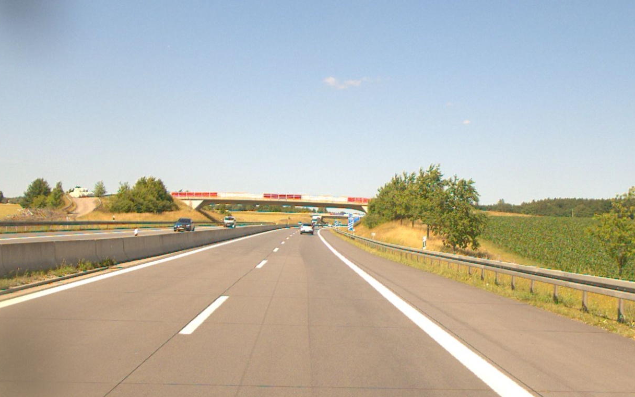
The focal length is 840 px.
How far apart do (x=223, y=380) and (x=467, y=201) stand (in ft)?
228

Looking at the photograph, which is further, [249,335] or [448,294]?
[448,294]

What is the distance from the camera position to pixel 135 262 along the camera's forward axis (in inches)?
1137

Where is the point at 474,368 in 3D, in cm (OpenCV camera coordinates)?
(169, 175, 904)

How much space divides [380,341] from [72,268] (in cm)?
1439

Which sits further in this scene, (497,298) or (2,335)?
(497,298)

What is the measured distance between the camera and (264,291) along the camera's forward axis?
747 inches

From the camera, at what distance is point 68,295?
16.8 m

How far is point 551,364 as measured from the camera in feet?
31.2

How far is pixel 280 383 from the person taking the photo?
8.09 meters

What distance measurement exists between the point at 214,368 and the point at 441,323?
5530mm

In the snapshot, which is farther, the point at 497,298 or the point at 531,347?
the point at 497,298

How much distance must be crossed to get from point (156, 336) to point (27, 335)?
1653 millimetres

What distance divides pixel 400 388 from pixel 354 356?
188 cm

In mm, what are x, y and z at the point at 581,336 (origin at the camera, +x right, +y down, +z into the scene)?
(3853, 1916, 12210)

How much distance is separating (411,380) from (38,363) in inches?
155

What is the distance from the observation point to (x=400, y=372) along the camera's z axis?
8.84m

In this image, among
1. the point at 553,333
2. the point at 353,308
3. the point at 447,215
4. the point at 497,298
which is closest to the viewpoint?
the point at 553,333

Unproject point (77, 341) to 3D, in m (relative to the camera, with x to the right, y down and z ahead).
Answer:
(-2.99, 1.70, 10.51)

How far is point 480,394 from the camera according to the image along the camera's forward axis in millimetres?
7712

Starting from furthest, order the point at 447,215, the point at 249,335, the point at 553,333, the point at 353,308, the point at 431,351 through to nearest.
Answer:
the point at 447,215, the point at 353,308, the point at 553,333, the point at 249,335, the point at 431,351

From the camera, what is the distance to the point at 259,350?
10146 mm

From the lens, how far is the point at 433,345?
1102 centimetres
